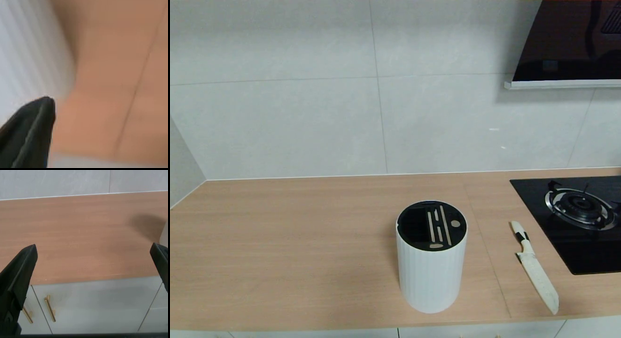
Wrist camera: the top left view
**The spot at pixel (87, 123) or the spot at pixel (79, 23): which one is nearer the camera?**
spot at pixel (87, 123)

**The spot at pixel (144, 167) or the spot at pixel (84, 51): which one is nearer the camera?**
spot at pixel (144, 167)

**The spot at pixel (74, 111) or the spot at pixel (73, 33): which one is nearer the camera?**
spot at pixel (74, 111)

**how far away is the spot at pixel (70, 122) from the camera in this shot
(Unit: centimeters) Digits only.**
46.6

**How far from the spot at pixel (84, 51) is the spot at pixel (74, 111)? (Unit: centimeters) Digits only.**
10.7

